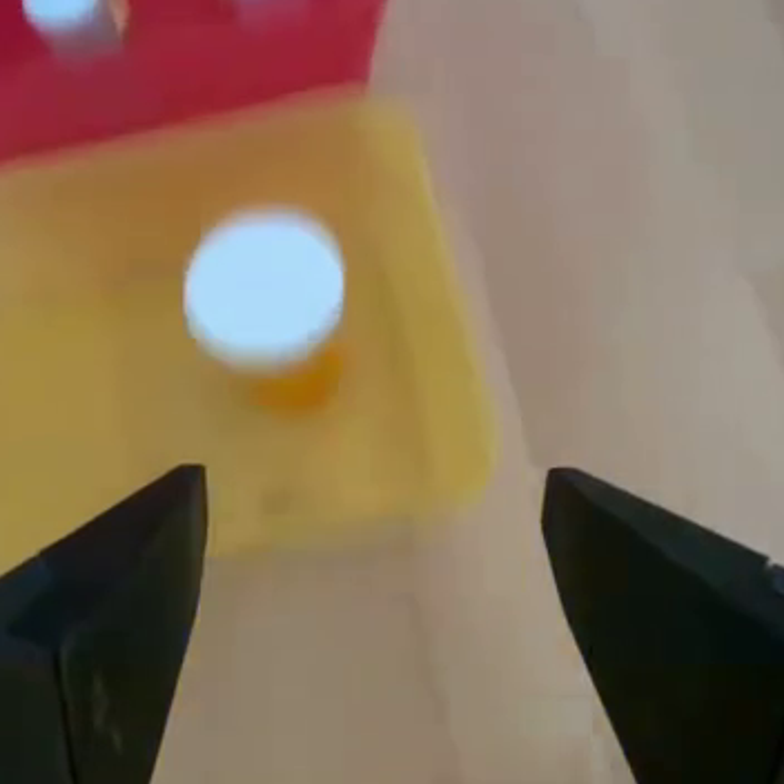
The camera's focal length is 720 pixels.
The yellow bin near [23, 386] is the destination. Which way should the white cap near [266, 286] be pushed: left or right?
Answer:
left
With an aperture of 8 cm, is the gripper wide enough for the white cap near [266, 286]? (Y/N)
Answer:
Y
